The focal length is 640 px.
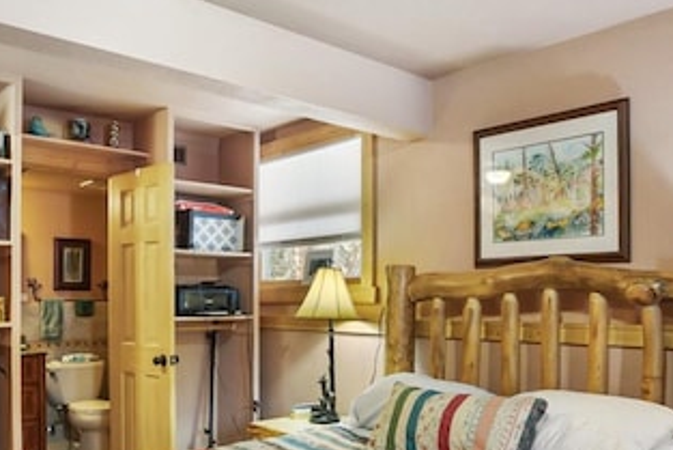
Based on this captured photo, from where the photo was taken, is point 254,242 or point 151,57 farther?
point 254,242

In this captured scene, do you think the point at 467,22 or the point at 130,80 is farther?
the point at 130,80

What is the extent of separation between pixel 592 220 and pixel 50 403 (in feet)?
12.0

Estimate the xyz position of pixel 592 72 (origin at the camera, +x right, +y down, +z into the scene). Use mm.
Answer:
(1099, -648, 2739)

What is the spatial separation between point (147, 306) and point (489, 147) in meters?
2.10

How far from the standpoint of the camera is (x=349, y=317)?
3.29 meters

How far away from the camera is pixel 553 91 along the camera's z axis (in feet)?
9.41

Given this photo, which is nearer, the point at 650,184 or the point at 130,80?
the point at 650,184

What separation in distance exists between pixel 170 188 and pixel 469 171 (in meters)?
1.63

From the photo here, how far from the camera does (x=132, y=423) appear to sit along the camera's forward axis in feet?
12.2

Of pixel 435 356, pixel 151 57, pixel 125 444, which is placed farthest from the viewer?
pixel 125 444

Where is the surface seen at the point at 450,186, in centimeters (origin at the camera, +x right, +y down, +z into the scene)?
(59, -19, 326)

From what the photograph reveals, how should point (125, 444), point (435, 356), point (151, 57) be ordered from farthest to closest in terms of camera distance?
point (125, 444)
point (435, 356)
point (151, 57)

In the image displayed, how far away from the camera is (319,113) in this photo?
9.63ft

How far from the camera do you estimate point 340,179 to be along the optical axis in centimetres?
387

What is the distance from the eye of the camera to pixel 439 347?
3.01 metres

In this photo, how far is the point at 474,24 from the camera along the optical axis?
2.71 meters

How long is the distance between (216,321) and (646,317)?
2.59 metres

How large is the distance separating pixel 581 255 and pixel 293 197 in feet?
6.63

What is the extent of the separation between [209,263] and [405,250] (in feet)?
4.99

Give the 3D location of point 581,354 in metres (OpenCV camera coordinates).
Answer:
(1.04, 0.55, 2.63)

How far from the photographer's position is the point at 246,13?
2.61 metres

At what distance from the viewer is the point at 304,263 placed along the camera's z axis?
13.3ft
